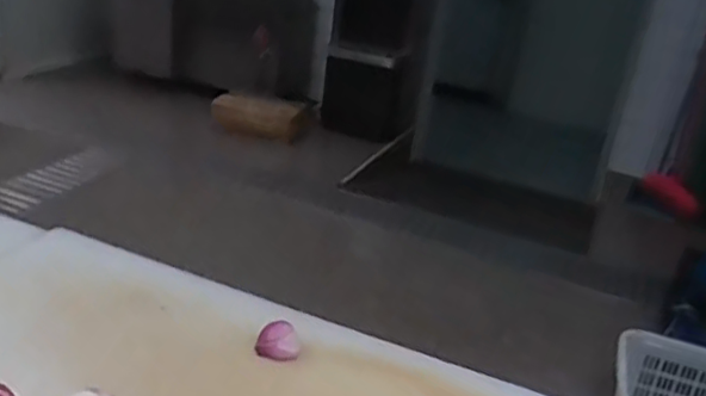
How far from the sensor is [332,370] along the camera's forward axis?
0.819 metres

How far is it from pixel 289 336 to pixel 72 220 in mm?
2003

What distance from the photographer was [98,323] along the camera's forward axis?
32.81 inches

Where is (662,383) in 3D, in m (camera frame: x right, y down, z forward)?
(0.858, 0.514, 2.017)

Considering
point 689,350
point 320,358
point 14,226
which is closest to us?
point 320,358

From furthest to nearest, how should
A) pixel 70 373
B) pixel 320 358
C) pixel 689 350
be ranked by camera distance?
pixel 689 350 → pixel 320 358 → pixel 70 373

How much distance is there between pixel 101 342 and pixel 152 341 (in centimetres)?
5.3

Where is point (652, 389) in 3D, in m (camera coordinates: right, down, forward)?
(0.836, 0.533, 2.028)

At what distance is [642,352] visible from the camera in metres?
2.008

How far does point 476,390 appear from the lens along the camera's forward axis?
2.672ft

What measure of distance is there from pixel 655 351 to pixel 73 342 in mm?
1666

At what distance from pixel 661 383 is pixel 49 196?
2.157 meters

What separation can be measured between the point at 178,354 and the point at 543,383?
6.587 ft

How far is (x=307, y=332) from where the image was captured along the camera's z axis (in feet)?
2.888

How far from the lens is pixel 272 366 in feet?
2.643

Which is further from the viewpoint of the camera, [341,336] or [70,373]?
[341,336]

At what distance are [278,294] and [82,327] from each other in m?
1.857

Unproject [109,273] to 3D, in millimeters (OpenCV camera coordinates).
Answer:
(-312, 97, 932)

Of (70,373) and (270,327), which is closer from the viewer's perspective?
(70,373)

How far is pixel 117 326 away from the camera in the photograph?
833mm

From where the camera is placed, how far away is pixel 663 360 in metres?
2.001

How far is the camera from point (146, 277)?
3.063 feet

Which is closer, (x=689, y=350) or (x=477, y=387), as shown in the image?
(x=477, y=387)
